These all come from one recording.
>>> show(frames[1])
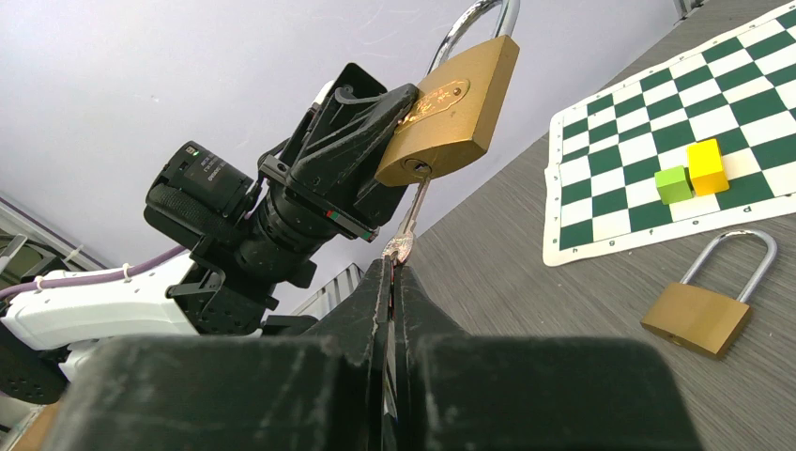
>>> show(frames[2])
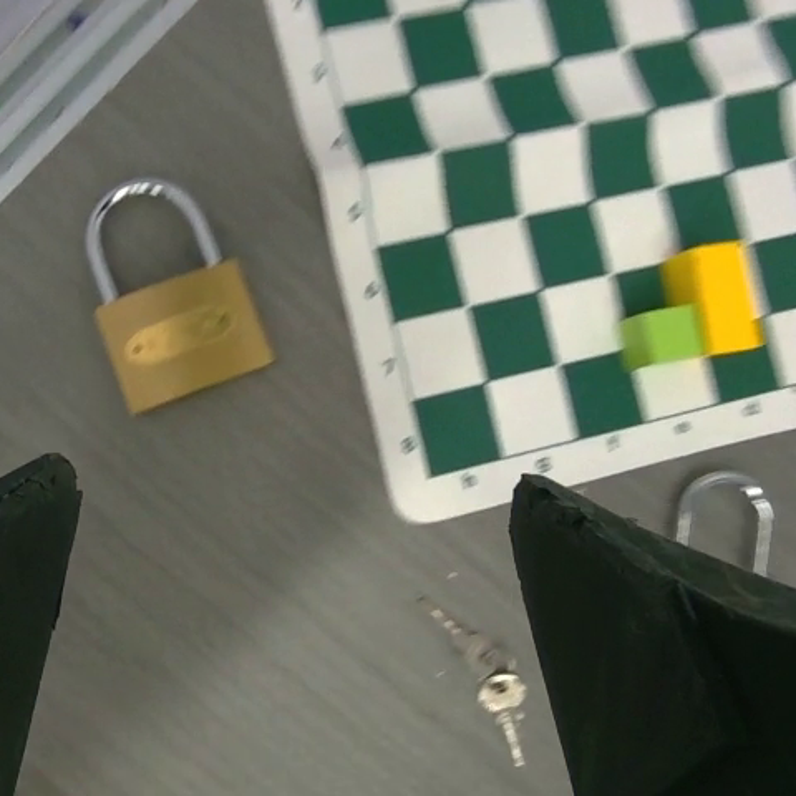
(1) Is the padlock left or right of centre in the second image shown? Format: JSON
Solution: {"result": "left"}
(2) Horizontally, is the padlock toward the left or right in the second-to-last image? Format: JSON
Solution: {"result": "right"}
